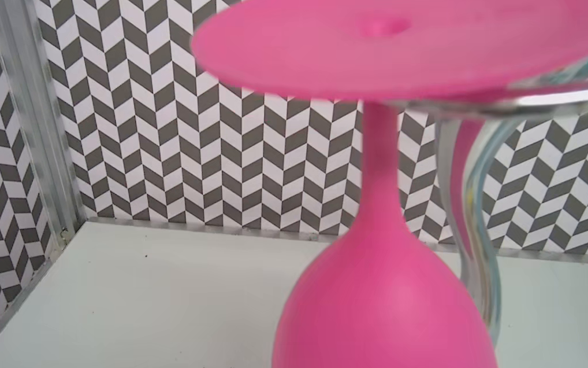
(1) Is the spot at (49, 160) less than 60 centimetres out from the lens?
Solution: yes
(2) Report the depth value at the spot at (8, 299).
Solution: Approximately 41.0 centimetres.
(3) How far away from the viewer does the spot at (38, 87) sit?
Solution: It's about 39.2 centimetres away.
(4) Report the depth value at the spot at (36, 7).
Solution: Close to 37.1 centimetres.
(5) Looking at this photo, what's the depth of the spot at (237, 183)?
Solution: Depth: 47.9 centimetres.
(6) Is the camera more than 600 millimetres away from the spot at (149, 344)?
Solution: no
